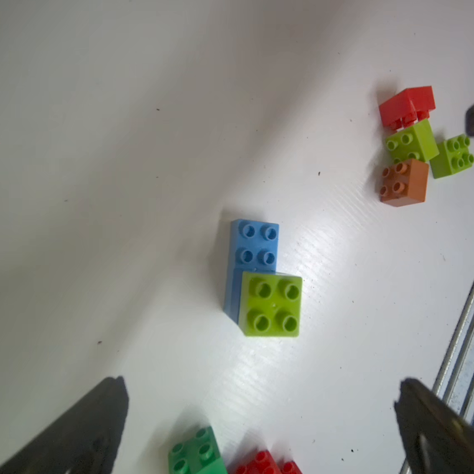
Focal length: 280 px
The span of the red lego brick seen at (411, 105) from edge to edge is 27mm.
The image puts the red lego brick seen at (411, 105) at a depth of 235mm.
